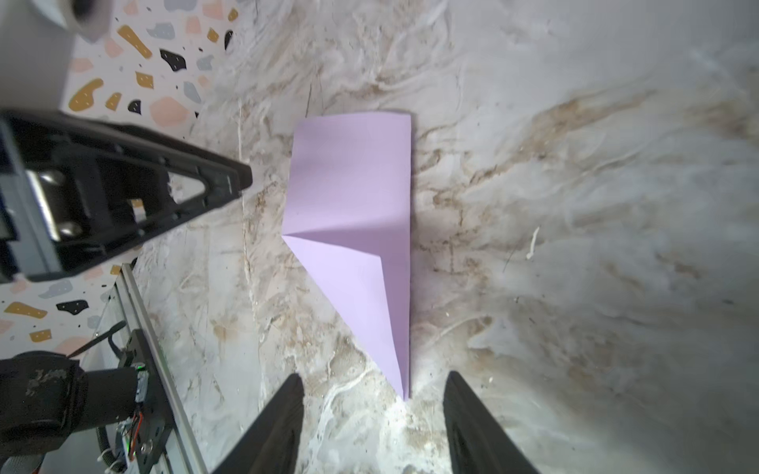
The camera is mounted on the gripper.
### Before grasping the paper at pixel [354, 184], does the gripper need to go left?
yes

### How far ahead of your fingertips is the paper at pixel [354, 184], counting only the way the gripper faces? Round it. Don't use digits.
six inches

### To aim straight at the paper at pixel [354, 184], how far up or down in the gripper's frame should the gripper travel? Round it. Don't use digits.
one inch up

